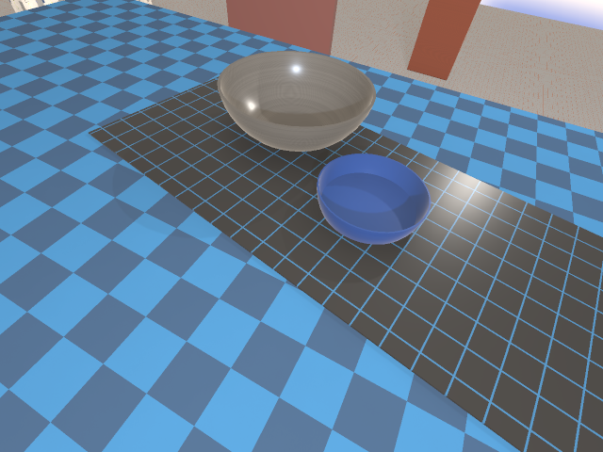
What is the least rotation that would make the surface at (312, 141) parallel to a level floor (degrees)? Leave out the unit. 64
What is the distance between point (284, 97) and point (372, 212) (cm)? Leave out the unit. 20.1
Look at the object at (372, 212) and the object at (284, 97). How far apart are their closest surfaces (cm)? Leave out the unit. 1.6
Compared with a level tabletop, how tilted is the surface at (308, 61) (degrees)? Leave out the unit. 75
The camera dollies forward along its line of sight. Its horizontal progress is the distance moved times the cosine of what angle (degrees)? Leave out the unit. 50
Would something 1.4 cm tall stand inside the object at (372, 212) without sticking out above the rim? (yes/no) Yes.
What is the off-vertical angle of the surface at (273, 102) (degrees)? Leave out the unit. 54
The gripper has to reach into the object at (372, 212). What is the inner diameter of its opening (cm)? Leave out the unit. 10.0
